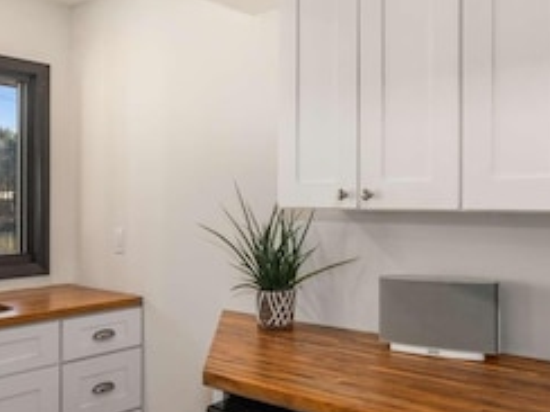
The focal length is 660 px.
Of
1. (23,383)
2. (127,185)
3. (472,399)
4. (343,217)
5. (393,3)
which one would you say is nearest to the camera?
(472,399)

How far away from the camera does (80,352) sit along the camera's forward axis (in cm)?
290

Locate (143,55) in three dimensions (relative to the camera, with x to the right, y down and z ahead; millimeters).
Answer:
(-582, -694, 3102)

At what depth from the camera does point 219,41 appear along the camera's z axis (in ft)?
8.99

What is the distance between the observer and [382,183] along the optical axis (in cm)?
180

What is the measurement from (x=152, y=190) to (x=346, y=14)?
4.91 ft

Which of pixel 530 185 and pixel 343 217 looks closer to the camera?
pixel 530 185

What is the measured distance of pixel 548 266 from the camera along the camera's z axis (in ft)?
5.65

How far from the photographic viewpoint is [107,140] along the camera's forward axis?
3337 millimetres

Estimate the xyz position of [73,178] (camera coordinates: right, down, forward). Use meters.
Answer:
(-1.01, -0.14, 3.52)

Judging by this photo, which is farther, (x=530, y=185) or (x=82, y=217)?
(x=82, y=217)

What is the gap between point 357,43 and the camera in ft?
6.04

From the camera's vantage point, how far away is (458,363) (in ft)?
5.72

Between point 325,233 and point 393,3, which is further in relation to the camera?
point 325,233

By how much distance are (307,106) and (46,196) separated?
1879 mm

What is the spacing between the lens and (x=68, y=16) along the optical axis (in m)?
3.51

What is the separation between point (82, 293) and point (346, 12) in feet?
6.55

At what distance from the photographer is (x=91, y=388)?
2.94 metres

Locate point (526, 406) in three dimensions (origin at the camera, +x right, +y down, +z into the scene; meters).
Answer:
(0.56, 0.44, 1.39)

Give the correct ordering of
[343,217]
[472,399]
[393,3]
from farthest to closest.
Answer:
[343,217], [393,3], [472,399]

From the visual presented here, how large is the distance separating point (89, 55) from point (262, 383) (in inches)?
91.0

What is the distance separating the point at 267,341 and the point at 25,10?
2.19 m

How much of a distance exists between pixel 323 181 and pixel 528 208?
640 millimetres
